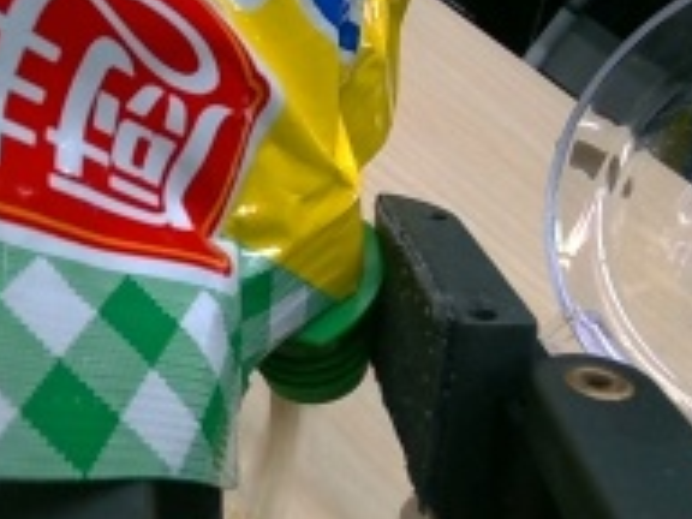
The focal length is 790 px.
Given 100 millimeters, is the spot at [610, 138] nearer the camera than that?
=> No.
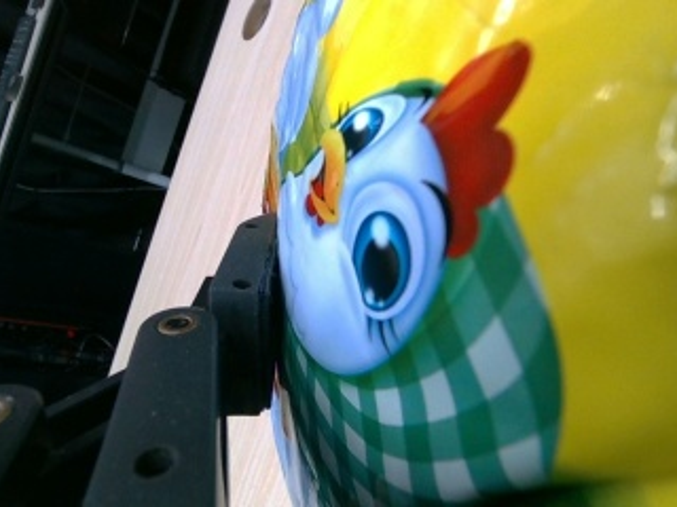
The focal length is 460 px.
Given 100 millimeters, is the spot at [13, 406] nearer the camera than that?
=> Yes.
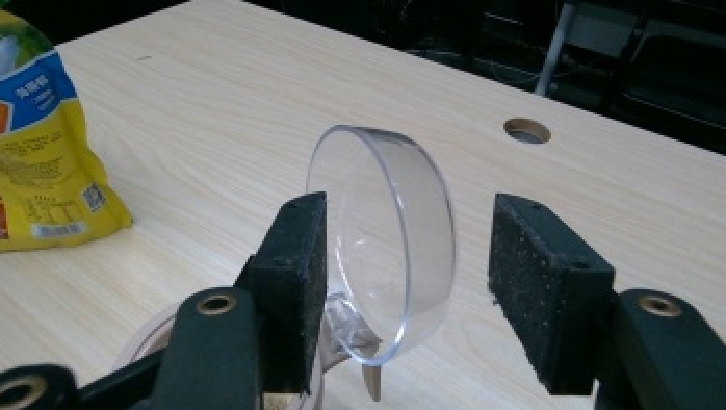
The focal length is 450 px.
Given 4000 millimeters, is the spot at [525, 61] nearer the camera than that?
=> Yes.
